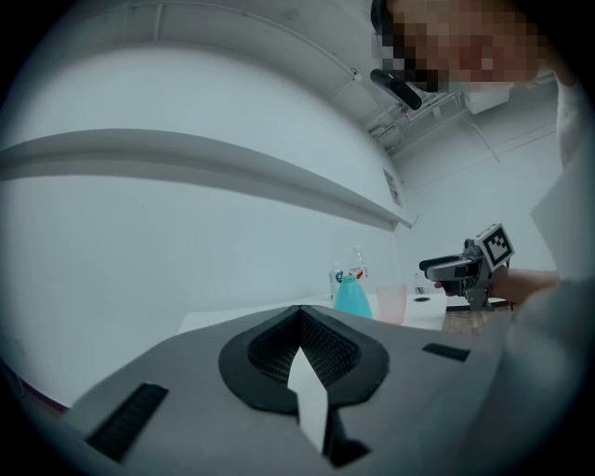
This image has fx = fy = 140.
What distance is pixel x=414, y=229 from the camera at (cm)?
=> About 204.0 cm
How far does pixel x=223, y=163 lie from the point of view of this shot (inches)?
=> About 26.4 in
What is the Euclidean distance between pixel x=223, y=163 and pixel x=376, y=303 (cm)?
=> About 100.4 cm
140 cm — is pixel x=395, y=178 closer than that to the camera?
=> Nope
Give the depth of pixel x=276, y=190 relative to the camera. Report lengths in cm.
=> About 84.3 cm
